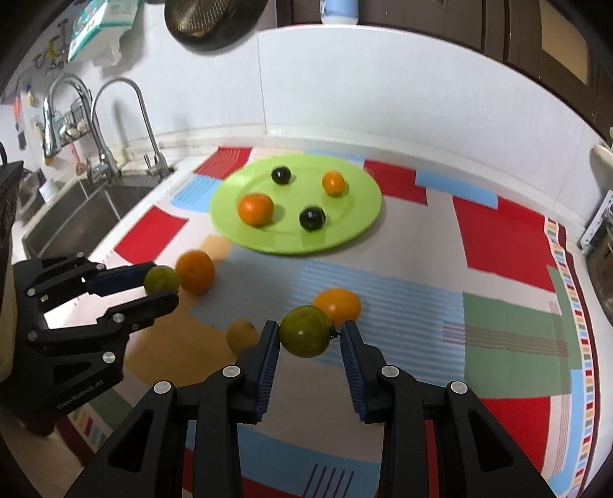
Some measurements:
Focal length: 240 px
**From pixel [504, 334], how far is pixel [422, 75]?
Options: 14 inches | 28 inches**
14 inches

**From pixel [172, 109], how far is pixel [369, 442]?
Options: 51 inches | 25 inches**
25 inches

**From pixel [299, 255], how far is pixel [278, 442]?
Options: 10 inches | 7 inches**
7 inches

**distance camera pixel [440, 143]
Options: 32 inches | 12 inches | 20 inches**
12 inches

**I'm checking: pixel [422, 75] further than 4 inches from the camera?
Options: Yes | No**
Yes

